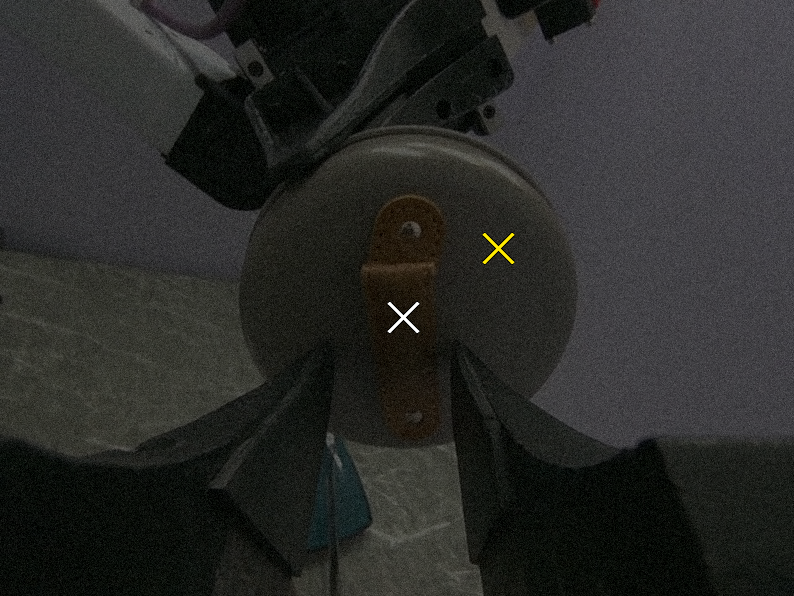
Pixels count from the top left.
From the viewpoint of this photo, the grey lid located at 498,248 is 135 millimeters away.
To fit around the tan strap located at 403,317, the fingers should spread 19 millimeters.
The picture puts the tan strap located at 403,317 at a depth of 133 millimeters.
